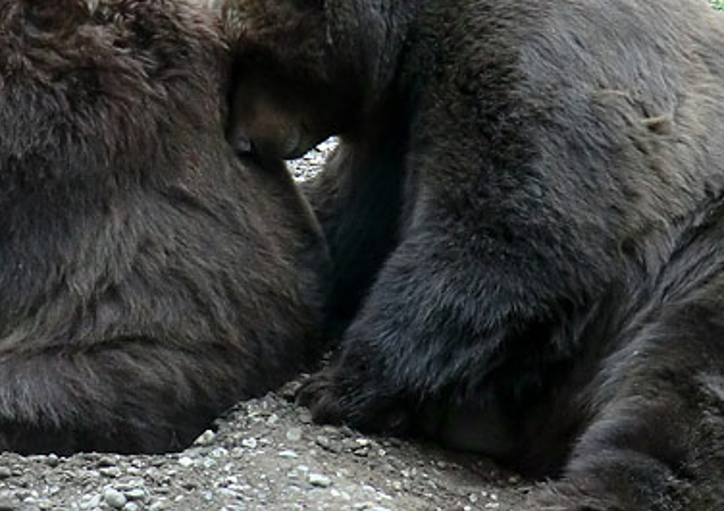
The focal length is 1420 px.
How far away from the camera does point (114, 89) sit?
482cm

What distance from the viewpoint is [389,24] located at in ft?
16.8

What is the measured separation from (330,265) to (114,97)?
3.90 feet

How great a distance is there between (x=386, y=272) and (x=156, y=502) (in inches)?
46.7

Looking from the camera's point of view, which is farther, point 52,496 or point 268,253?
point 268,253

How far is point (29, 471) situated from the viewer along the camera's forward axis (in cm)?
449

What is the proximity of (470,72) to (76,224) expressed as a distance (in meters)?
1.45

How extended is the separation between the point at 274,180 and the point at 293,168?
2075 mm

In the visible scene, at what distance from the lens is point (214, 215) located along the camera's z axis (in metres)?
5.05

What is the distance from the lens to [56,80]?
4750 mm

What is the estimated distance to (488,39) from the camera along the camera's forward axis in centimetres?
491

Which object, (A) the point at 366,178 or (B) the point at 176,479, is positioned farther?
(A) the point at 366,178

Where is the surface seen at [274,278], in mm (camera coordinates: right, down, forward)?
(-320, 83, 5195)

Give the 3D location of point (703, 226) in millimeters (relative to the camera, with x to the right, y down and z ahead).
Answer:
(1192, -103, 4998)

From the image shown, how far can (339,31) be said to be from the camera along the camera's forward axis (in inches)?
203

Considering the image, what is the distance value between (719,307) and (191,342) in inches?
70.5

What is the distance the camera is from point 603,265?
4.85 m

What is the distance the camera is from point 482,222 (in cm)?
482

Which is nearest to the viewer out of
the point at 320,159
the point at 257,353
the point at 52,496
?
the point at 52,496

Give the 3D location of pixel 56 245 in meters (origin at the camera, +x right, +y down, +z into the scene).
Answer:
(-1.04, -0.03, 4.81)

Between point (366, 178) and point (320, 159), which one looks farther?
point (320, 159)

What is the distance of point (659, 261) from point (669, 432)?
634mm

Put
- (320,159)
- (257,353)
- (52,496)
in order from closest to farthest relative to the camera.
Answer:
(52,496), (257,353), (320,159)
